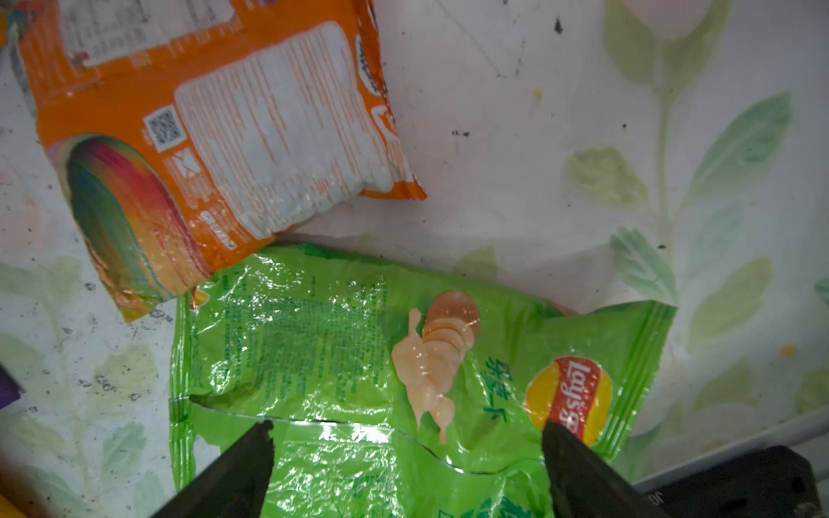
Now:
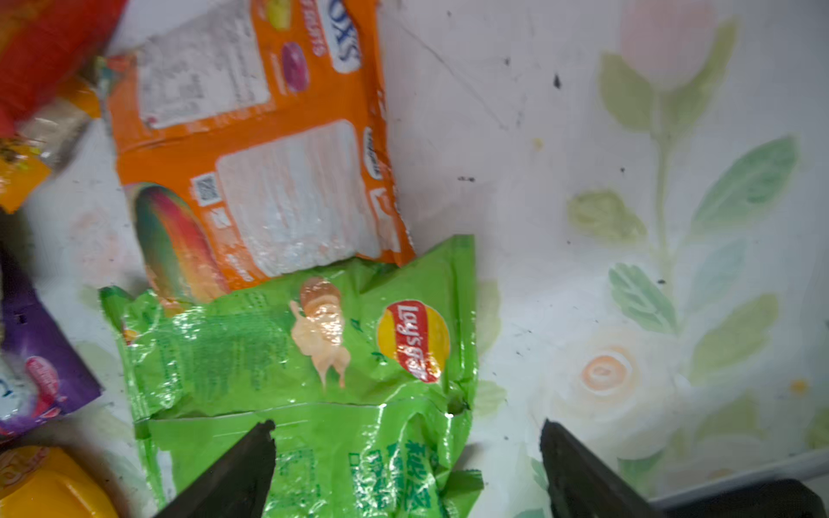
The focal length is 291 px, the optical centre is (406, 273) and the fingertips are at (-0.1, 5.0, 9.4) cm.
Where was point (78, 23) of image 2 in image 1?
out of view
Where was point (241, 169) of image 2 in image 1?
[208, 96]
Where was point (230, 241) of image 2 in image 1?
[202, 194]
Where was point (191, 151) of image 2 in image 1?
[139, 85]
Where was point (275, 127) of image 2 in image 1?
[246, 44]
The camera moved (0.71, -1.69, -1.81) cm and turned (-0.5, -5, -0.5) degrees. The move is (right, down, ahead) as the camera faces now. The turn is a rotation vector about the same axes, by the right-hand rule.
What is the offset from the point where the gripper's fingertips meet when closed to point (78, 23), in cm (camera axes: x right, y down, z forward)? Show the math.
In image 1: out of view, so can't triangulate
Depth by eye ≈ 14.4 cm
Right of the camera ≈ -16.1 cm
Down from the camera ≈ -11.6 cm
Offset = (right, down, depth) - fingertips = (-16.1, -11.6, 14.4) - (-0.1, 5.0, 9.4) = (-16.0, -16.6, 5.0) cm
If I closed now, would that point be between the fingertips? no
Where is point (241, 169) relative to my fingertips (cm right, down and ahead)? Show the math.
In image 1: (208, 96)
Lens distortion: small
With the camera's turn undone = (208, 96) rotated by (0.5, 5, 0.5) degrees = (244, 100)
Disparity in y = 100 - 169 = -69 px
Pixels from centre = 100 - 273 = -173 px
Depth = (focal length * move down - pixels from centre * move ahead) / disparity = (291 * (-1.69) - (-173) * (-1.81)) / (-69) = (-491.79 - 313.13) / (-69) = -804.92 / (-69) = 11.7 cm
Right of the camera ≈ -6.6 cm
Down from the camera ≈ -3.9 cm
Offset = (right, down, depth) - fingertips = (-6.6, -3.9, 11.7) - (-0.1, 5.0, 9.4) = (-6.5, -8.9, 2.3) cm
If I closed now, would that point be between the fingertips? no
